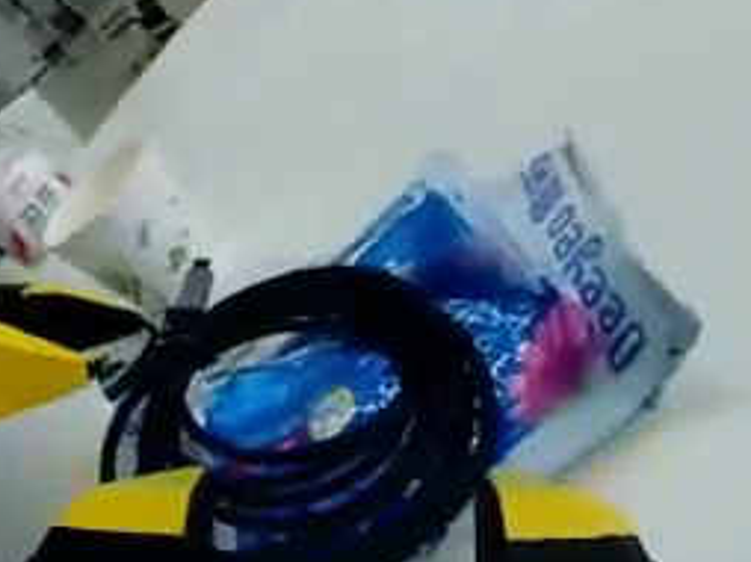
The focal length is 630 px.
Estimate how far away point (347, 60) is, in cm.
42.3
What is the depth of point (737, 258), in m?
0.158
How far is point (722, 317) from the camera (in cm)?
15.0
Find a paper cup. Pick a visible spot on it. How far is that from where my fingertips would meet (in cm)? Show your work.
Where the fingertips would meet: at (389, 459), depth: about 12.8 cm
Paper cup: at (119, 226), depth: about 26.7 cm
Forward = object depth - fingertip depth = 26.7 - 12.8 = 13.9 cm
Right of the fingertips: about -10.8 cm
Down from the fingertips: about -4.6 cm
Straight-line distance = sqrt(forward^2 + right^2 + down^2) = sqrt(13.9^2 + (-10.8)^2 + (-4.6)^2) = 18.2 cm
